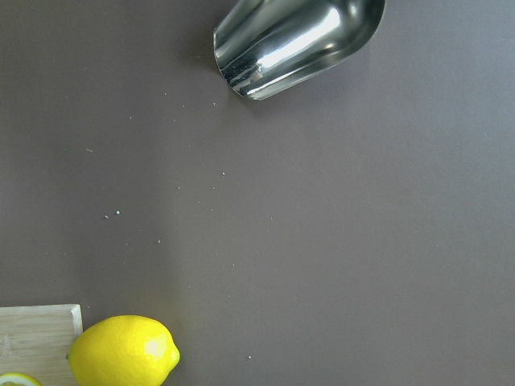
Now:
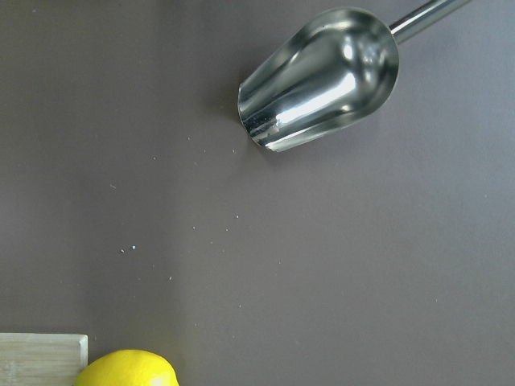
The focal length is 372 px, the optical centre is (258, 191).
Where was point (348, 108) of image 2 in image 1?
[334, 46]
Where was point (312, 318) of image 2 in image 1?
[308, 272]
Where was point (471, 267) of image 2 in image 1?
[471, 211]
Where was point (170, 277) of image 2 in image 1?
[158, 241]
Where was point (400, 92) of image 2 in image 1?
[390, 27]
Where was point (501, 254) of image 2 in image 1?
[503, 195]
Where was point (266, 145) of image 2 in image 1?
[248, 94]
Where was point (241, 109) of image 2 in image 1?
[217, 56]
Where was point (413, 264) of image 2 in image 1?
[410, 212]
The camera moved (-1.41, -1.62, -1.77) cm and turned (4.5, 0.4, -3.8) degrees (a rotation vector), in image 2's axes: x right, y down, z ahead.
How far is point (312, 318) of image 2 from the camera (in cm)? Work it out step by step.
Match in image 1: (308, 272)
Lens distortion: small
Corrected for the turn = (308, 272) rotated by (-4.5, -0.4, 3.8) degrees = (300, 306)
Shift in x = 300 - 312 = -12 px
Pixels from centre = 300 - 258 = 42 px
Depth = (focal length × move right - pixels from centre × move ahead) / shift = (372 × (-1.41) - 42 × (-1.77)) / (-12) = (-524.52 - (-74.34)) / (-12) = -450.18 / (-12) = 37.5 cm
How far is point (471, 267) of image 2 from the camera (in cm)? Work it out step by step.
Match in image 1: (471, 211)
Lens distortion: small
Corrected for the turn = (471, 211) rotated by (-4.5, -0.4, 3.8) degrees = (467, 254)
Shift in y = 254 - 267 = -13 px
Pixels from centre = 254 - 191 = 63 px
Depth = (focal length × move down - pixels from centre × move ahead) / shift = (372 × (-1.62) - 63 × (-1.77)) / (-13) = (-602.64 - (-111.51)) / (-13) = -491.13 / (-13) = 37.8 cm
